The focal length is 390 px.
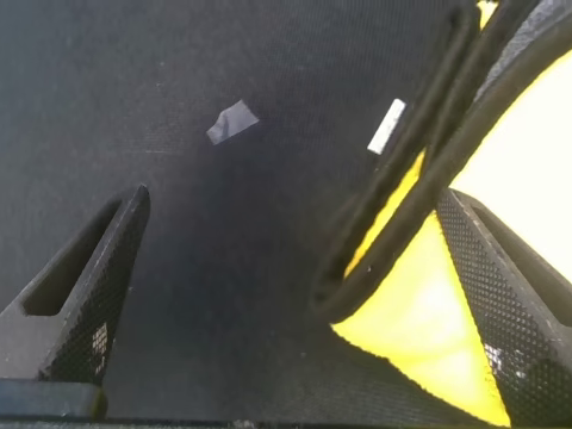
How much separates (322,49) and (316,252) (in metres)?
0.101

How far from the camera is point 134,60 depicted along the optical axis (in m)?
0.230

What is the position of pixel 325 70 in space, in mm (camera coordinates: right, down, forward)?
(19, -70, 190)

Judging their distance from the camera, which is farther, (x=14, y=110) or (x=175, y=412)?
(x=14, y=110)

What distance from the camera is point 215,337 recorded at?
0.581 feet

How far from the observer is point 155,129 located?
0.214 m

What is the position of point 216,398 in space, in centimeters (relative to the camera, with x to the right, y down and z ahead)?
(-3.1, 8.3, 17.1)

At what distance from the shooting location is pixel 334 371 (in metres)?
0.159

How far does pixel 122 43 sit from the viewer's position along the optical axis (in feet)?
0.773

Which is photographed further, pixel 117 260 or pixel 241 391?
pixel 241 391

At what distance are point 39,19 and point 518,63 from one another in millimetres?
299

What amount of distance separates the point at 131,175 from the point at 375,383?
161 mm

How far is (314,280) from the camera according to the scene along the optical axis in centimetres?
16.6

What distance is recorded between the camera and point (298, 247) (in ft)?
0.571

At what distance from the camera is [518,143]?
0.383ft

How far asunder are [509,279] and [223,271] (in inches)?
4.87

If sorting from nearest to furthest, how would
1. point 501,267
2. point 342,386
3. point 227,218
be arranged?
point 501,267 → point 342,386 → point 227,218

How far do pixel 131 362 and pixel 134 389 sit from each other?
0.041ft

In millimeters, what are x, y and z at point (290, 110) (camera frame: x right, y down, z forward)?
(2, -51, 191)

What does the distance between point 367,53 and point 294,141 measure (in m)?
0.054

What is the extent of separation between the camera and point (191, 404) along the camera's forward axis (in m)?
0.173

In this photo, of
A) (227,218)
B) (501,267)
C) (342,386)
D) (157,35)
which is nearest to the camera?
(501,267)
